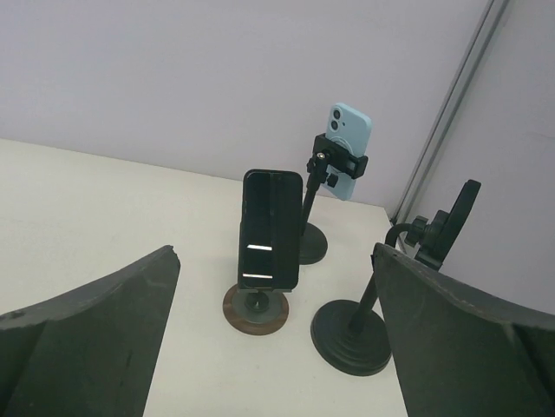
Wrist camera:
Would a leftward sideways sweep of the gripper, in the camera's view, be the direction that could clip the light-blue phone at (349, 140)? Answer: no
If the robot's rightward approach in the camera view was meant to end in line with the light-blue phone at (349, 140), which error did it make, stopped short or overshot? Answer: stopped short
